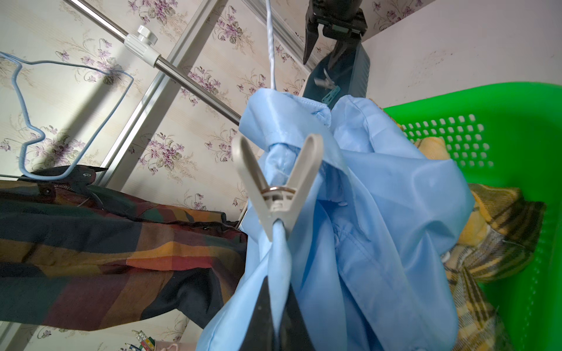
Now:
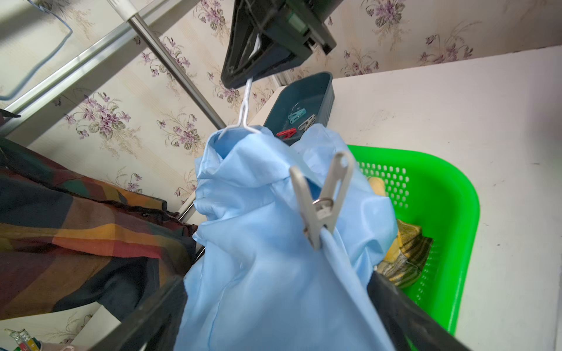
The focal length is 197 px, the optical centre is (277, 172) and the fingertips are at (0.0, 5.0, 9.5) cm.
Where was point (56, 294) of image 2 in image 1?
[139, 306]
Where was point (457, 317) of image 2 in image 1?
out of view
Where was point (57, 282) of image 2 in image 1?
[136, 296]
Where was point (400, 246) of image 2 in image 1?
[488, 221]
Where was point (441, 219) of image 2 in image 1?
[552, 171]
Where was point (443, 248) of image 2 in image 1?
[556, 215]
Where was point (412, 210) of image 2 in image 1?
[501, 167]
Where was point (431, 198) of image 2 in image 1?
[527, 144]
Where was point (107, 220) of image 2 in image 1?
[168, 239]
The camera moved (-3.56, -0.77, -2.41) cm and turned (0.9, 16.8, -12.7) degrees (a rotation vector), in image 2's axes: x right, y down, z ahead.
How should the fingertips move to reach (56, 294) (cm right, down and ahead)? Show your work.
In image 1: (139, 306)
Lens distortion: small
Without the rotation = (139, 306) rotated by (-0.9, -16.8, 12.7) degrees = (-18, 306)
Parallax in x = -18 - 56 = -74 px
Pixels from centre = -18 - 277 = -295 px
Depth = (focal length * move right - pixels from centre * move ahead) / parallax = (197 * (-3.56) - (-295) * (-2.41)) / (-74) = (-701.32 - 710.95) / (-74) = -1412.27 / (-74) = 19.1 cm
Right of the camera: about -21.5 cm
Down from the camera: about 11.1 cm
From the fingertips = (right, down, depth) - fingertips = (-21.5, 11.1, 19.1) - (0.0, 5.0, 9.5) = (-21.5, 6.1, 9.6) cm
Between the fingers? no
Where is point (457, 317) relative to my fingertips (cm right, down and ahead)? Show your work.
In image 1: out of view, so can't triangulate
Depth: about 14.4 cm
Right of the camera: about 13.1 cm
Down from the camera: about 9.9 cm
From the fingertips = (right, down, depth) - fingertips = (13.1, 9.9, 14.4) - (0.0, 5.0, 9.5) = (13.1, 4.9, 4.9) cm
Between the fingers? no
